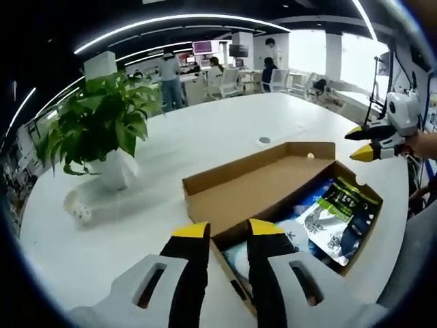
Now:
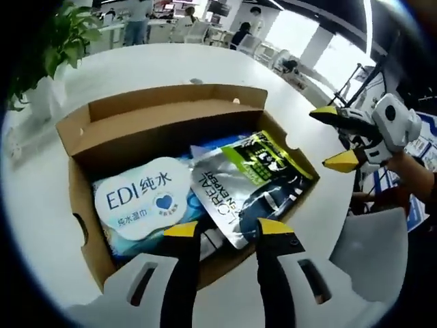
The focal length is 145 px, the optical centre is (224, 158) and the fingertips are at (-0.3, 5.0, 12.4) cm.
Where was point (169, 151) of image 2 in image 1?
[281, 214]
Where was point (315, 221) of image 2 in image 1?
[384, 234]
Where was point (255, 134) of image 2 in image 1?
[334, 182]
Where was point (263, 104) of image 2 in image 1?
[334, 154]
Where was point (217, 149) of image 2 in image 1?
[314, 204]
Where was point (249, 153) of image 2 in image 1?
[335, 199]
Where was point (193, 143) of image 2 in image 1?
[296, 204]
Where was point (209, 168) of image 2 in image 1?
[314, 219]
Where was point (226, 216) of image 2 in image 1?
[333, 248]
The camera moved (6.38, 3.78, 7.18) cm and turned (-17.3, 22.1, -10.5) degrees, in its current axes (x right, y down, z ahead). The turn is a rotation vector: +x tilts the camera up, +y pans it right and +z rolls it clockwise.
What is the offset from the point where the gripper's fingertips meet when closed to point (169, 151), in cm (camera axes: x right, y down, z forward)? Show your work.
Same point in image 1: (281, 214)
Lens distortion: too large to triangulate
Depth by eye ≈ 18.1 cm
Right of the camera ≈ -7.2 cm
Down from the camera ≈ -1.0 cm
From the fingertips = (right, down, depth) - fingertips = (-7.2, -1.0, 18.1) - (-0.3, 5.0, 12.4) = (-6.9, -6.0, 5.7) cm
If I closed now, would that point be between the fingertips? no
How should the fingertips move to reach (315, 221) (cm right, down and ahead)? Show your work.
Same point in image 1: (384, 234)
Lens distortion: too large to triangulate
Depth by eye ≈ 25.4 cm
Right of the camera ≈ 20.2 cm
Down from the camera ≈ 13.8 cm
From the fingertips = (right, down, depth) - fingertips = (20.2, 13.8, 25.4) - (-0.3, 5.0, 12.4) = (20.5, 8.8, 13.0) cm
If I closed now, would that point be between the fingertips? no
